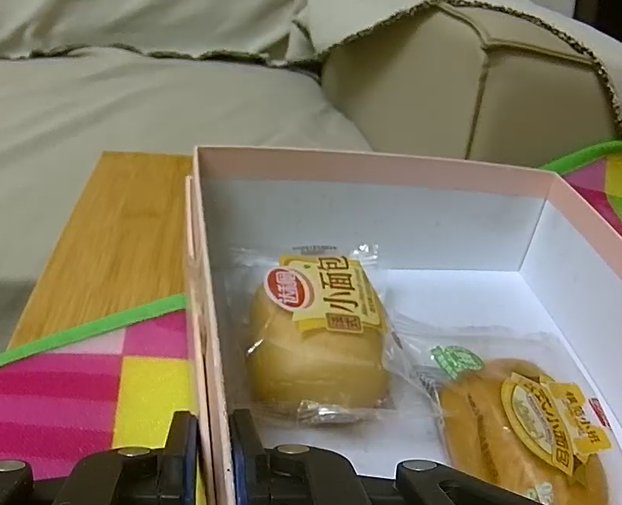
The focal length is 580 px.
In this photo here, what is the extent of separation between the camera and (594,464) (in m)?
0.179

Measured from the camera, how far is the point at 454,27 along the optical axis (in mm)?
466

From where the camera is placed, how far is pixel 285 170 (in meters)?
0.257

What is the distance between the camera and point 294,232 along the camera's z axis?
0.275 metres

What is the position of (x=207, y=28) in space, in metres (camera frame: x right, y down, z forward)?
(-0.165, -0.382, 0.918)

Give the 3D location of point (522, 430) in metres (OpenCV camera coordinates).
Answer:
(0.075, 0.059, 0.184)

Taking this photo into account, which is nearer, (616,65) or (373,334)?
(373,334)

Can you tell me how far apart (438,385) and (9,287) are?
13.96 inches

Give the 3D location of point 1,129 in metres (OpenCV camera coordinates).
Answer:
(-0.342, -0.145, 0.570)

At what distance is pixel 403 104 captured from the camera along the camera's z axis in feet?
1.909

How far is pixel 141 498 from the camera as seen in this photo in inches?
3.34

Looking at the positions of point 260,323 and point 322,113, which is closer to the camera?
point 260,323

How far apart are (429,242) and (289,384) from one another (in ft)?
0.411

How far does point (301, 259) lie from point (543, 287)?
0.459 feet

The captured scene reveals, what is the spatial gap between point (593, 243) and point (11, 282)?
408mm

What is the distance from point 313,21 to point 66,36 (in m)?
0.425

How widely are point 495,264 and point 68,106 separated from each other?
1.800ft

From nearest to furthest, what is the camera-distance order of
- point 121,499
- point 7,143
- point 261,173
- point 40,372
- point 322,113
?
point 121,499 < point 40,372 < point 261,173 < point 7,143 < point 322,113

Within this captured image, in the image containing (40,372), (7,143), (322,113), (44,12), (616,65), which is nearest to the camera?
(40,372)

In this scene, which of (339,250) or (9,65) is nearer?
(339,250)

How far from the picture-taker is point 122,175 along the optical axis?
0.388m

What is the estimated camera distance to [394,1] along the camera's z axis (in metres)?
0.569

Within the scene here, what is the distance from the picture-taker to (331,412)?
7.90 inches
